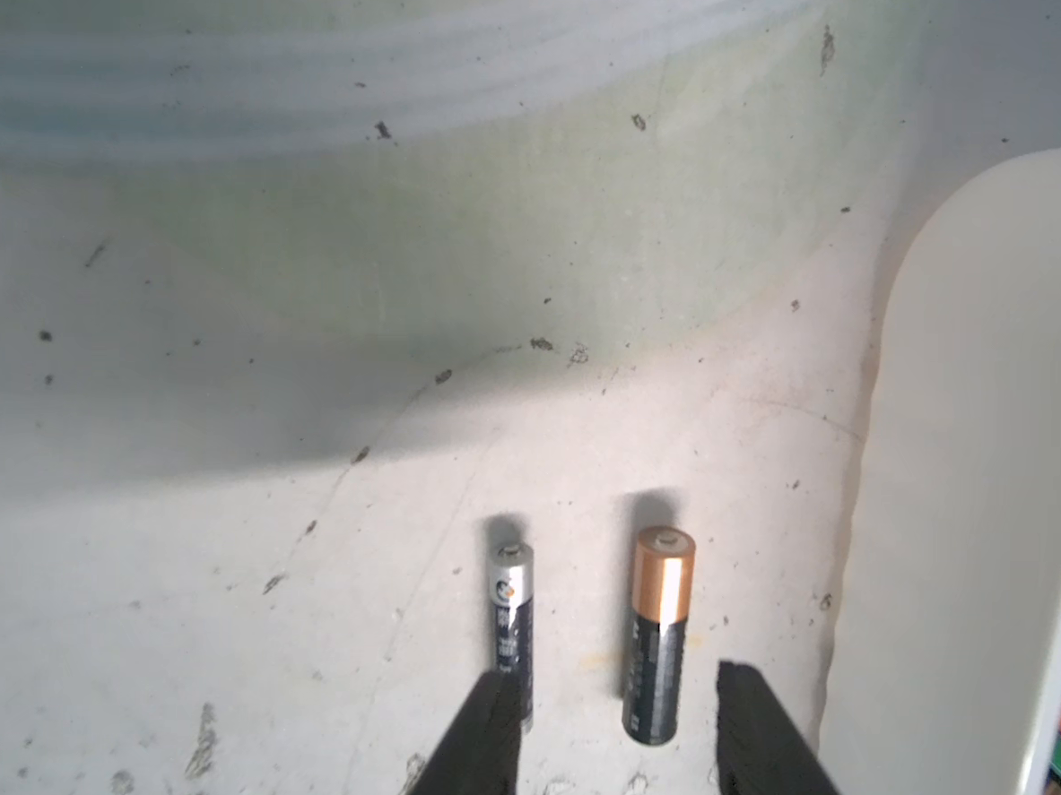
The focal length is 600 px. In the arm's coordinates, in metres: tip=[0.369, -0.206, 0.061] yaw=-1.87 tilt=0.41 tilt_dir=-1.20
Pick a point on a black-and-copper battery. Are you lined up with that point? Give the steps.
Black-and-copper battery: pixel (664, 559)
Going straight down, the gripper lands at: (553, 520)
Gap right in the picture ≈ 0.022 m
Gap up in the picture ≈ -0.008 m
Picture right, in the arm's axes = (cos(yaw), sin(yaw)) = (cos(-1.87), sin(-1.87)) = (-0.295, -0.956)
Picture up, in the arm's axes = (-sin(yaw), cos(yaw)) = (0.956, -0.295)
Move = gap right × picture right + gap up × picture up = 0.022 × (-0.295, -0.956) + (-0.008) × (0.956, -0.295) = (-0.014, -0.019) m
New position = tip + move = (0.369, -0.206) + (-0.014, -0.019) = (0.355, -0.225) m
Length of the move = √((-0.014)² + (-0.019)²) = 0.024 m
Lined up (within 0.02 m)? 0.024 ≥ 0.02, so no
